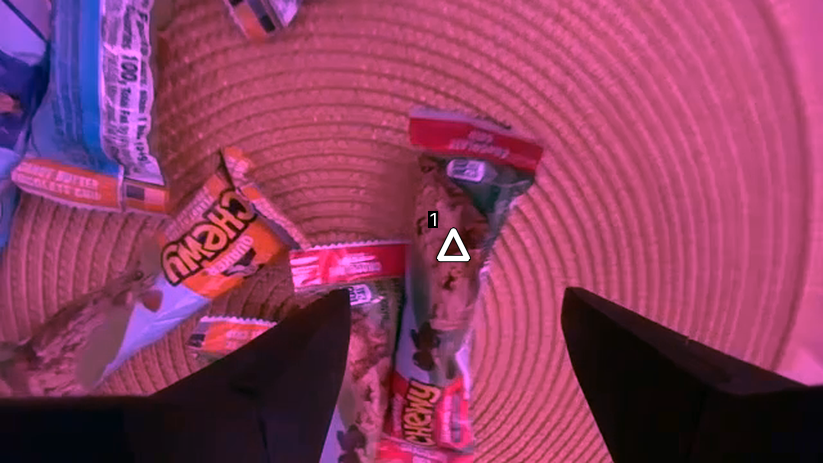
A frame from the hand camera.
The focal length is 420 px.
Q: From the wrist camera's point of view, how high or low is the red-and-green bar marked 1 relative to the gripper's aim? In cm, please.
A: 0.5 cm up
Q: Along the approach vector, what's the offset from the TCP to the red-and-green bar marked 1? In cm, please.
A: 2.8 cm
